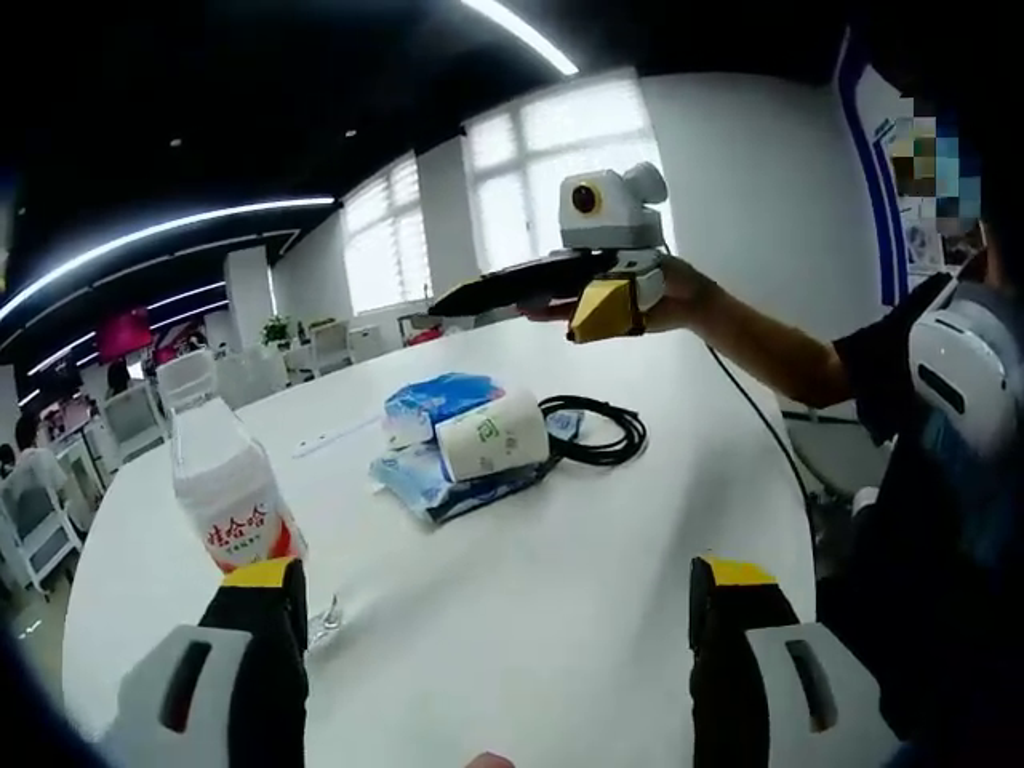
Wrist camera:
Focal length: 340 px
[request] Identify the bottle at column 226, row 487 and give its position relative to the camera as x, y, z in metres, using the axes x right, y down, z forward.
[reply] [-0.119, 0.035, 0.105]
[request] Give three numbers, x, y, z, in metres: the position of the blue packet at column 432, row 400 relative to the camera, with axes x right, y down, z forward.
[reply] [-0.085, -0.005, 0.387]
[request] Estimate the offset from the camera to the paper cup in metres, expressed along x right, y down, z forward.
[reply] [-0.005, 0.025, 0.274]
